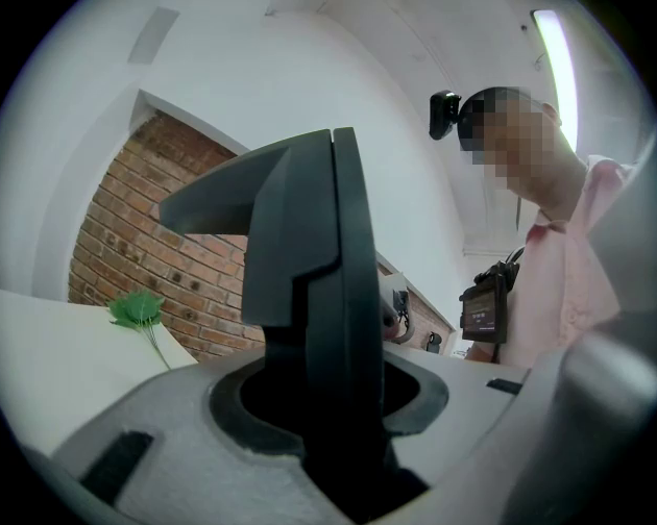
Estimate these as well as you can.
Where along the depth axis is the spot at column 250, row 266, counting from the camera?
0.075 metres
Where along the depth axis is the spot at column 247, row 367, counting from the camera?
0.064 metres
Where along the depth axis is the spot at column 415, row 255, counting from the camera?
1.190 metres
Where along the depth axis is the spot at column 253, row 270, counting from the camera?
0.074 metres
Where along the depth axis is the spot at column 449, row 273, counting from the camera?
1.942 metres
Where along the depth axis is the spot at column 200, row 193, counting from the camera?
0.100 metres
